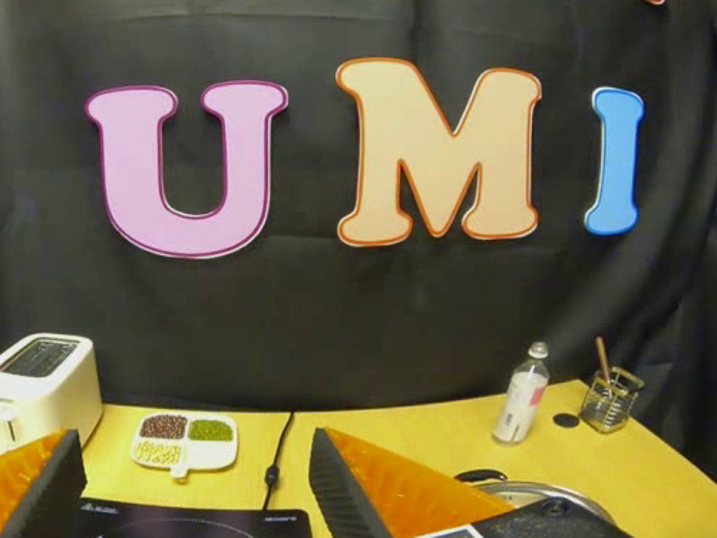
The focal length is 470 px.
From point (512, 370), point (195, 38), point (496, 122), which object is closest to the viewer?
point (195, 38)

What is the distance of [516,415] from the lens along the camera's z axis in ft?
2.175

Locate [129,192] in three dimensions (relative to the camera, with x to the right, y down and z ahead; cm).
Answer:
(-34.8, -13.3, 63.2)

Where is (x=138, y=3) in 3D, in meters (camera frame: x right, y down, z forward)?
(-0.315, -0.486, 0.554)

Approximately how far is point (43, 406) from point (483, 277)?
697 millimetres

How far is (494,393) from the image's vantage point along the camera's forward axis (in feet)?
2.813

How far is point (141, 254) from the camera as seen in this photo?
0.658 meters

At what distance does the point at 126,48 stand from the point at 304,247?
0.460 meters

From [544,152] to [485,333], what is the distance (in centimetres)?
36.3

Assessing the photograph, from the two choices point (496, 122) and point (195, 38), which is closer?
point (195, 38)

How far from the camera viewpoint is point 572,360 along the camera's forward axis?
2.903 feet

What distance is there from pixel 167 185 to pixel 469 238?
0.492 meters

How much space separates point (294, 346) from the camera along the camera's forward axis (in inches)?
28.97

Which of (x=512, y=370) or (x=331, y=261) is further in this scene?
(x=512, y=370)

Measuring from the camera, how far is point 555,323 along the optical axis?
84.1 cm

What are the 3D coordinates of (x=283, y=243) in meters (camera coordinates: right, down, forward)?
(-0.113, -0.044, 0.684)

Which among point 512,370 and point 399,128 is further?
point 512,370

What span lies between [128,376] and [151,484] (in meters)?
0.264

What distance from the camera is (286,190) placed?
663 millimetres

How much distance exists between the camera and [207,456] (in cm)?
58.1

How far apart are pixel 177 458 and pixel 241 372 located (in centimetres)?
20.9

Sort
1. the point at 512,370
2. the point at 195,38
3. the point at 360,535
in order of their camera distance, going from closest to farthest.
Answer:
1. the point at 360,535
2. the point at 195,38
3. the point at 512,370

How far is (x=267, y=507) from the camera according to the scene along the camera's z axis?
1.655 ft
